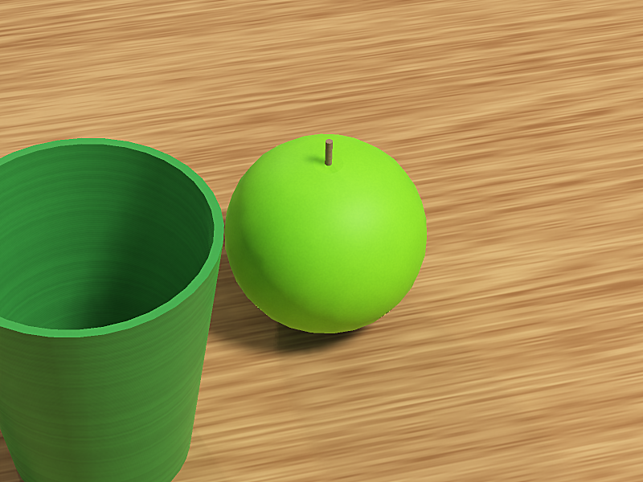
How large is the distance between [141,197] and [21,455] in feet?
0.305

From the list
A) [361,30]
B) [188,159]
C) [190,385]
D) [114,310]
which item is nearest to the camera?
[190,385]

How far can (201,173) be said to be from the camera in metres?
0.669

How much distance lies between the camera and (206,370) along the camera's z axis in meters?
0.591

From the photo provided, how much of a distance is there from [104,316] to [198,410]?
0.047 metres

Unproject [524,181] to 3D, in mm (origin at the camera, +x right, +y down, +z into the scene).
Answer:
(83, -24, 670)

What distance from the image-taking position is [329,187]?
56.5 centimetres

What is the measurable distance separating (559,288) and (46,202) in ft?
0.669

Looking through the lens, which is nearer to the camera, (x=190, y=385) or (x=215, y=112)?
(x=190, y=385)

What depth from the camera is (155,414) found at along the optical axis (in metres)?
0.513

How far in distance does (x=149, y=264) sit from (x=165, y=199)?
0.098 feet

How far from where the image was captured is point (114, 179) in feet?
1.756

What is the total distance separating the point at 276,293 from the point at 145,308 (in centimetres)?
4.6

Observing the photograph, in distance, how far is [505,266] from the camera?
2.080 feet

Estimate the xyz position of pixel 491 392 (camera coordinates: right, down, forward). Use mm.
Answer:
(61, 54, 587)

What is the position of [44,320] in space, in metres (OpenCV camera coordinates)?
(-0.095, 0.027, 0.562)

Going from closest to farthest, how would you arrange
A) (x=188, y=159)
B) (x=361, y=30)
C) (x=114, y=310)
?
(x=114, y=310) < (x=188, y=159) < (x=361, y=30)

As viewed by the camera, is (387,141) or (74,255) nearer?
(74,255)

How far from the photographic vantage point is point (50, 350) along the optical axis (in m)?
0.472

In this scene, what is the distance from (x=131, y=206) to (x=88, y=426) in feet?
0.255

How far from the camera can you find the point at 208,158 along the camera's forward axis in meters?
0.675

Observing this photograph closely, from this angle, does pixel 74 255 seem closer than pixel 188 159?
Yes

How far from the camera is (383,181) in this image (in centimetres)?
57.3
